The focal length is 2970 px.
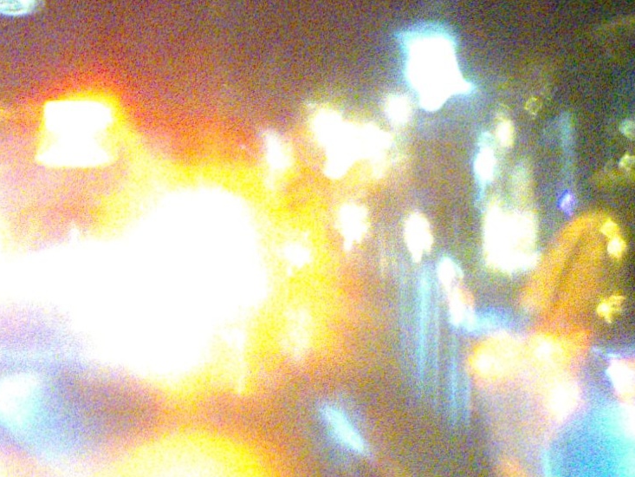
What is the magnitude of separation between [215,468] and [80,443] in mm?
2384

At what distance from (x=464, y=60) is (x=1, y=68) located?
41.3ft

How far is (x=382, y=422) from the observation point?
18212 mm

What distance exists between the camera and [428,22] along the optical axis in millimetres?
51969

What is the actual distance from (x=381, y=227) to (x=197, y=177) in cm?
2431

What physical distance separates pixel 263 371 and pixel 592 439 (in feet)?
28.1

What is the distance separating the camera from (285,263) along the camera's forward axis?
59.8 feet

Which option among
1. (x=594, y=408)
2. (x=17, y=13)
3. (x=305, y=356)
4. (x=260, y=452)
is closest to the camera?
(x=594, y=408)

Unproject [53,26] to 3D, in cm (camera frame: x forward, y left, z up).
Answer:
(6101, 545, 434)

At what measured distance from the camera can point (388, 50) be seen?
52072mm

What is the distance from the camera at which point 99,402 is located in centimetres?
1833

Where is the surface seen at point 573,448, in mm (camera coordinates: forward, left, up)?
(9754, -832, -678)

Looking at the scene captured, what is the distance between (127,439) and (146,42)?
1701 inches

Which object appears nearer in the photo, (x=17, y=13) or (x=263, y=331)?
(x=263, y=331)

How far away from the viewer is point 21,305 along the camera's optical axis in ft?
59.9

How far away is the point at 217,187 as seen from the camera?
18367mm

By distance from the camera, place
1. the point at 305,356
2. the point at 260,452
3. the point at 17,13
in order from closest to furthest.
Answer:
the point at 260,452 → the point at 305,356 → the point at 17,13

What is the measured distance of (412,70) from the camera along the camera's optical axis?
2049 inches

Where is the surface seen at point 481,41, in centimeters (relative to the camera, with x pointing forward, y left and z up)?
(5194, -284, 340)

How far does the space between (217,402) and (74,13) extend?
4298 cm

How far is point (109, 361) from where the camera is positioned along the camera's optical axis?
1831 cm

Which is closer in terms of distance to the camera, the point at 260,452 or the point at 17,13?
the point at 260,452
